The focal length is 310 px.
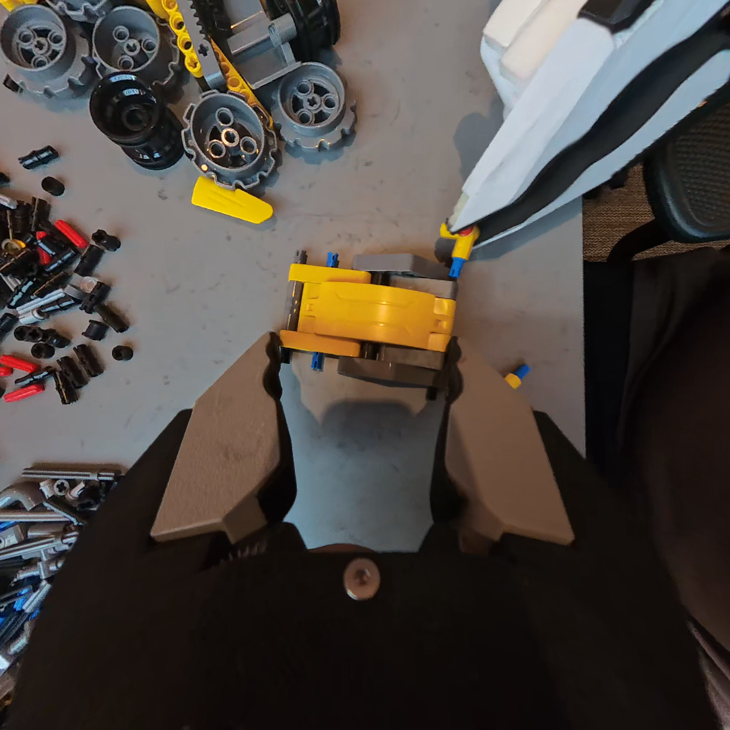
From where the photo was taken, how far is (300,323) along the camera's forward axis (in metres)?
0.145

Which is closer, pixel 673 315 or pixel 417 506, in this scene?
pixel 417 506

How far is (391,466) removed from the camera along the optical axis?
0.151m

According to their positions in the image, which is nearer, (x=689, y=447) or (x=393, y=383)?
(x=393, y=383)

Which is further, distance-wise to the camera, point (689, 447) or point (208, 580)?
point (689, 447)

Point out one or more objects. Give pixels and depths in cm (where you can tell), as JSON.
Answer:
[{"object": "grey table", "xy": [355, 205], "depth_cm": 15.3}, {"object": "yellow wedge", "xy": [231, 203], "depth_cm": 14.5}, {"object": "mesh chair", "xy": [695, 189]}]

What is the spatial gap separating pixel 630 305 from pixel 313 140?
0.269 m

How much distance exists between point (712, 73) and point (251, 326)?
19.7cm

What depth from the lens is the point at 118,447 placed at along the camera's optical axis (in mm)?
149

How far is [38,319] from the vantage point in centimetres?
14.6

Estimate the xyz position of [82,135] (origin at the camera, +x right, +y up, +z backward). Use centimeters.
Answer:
(-14.0, 11.4, -15.2)

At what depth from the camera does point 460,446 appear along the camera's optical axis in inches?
3.07

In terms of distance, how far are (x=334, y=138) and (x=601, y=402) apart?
0.866 ft

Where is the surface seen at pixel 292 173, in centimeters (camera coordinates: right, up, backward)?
(-3.6, 9.5, -15.3)

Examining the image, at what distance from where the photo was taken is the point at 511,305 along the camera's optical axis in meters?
0.153

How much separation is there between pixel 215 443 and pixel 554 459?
85 mm

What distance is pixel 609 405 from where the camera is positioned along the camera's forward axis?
0.243 m

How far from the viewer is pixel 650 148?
4.88 inches
